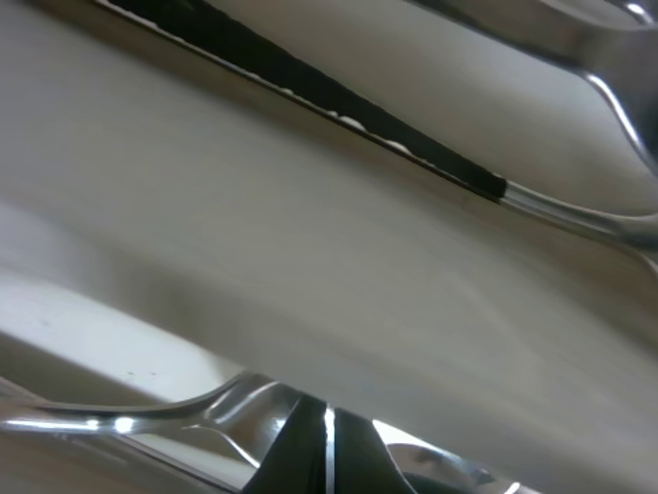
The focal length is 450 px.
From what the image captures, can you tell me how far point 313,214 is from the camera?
0.07m

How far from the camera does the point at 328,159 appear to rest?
0.07 meters

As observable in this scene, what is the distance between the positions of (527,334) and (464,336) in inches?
0.47

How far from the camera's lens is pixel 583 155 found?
0.08 m

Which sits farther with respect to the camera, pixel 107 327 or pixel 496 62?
pixel 107 327

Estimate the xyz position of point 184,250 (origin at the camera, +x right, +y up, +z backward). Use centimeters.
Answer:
(-2.4, -0.1, -7.3)

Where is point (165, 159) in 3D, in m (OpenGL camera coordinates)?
(-0.026, 0.014, -0.071)

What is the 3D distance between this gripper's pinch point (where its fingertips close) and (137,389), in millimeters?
43

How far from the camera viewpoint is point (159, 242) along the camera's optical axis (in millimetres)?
73

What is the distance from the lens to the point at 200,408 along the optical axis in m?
0.10

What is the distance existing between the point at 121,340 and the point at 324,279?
50 millimetres

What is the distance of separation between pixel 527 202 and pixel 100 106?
0.249 ft

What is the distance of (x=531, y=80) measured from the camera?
0.07 m

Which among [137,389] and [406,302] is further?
[137,389]

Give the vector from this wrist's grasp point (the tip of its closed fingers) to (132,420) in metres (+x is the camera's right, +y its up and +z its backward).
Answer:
(-0.045, -0.006, -0.008)

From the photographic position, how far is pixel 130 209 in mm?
72

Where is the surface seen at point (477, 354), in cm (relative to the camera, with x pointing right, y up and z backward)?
(2.6, -1.9, -7.7)

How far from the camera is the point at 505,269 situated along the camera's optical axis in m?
0.08

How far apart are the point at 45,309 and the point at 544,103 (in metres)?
0.10

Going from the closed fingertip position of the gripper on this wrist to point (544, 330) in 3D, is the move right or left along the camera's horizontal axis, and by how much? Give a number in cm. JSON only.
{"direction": "right", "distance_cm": 3.9}

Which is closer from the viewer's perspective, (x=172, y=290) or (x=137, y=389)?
(x=172, y=290)

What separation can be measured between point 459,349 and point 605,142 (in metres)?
0.04

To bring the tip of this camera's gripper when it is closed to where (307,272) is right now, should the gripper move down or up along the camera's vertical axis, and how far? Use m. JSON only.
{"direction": "up", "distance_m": 0.030}

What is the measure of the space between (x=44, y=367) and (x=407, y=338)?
8.1cm

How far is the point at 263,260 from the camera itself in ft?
0.24
